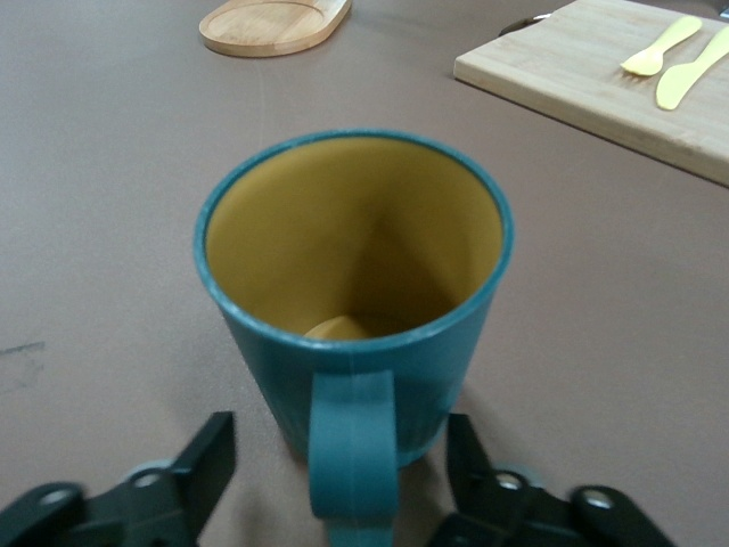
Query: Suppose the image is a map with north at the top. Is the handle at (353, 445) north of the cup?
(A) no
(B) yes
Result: A
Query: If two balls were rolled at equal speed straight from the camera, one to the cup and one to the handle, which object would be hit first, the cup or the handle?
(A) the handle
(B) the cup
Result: A
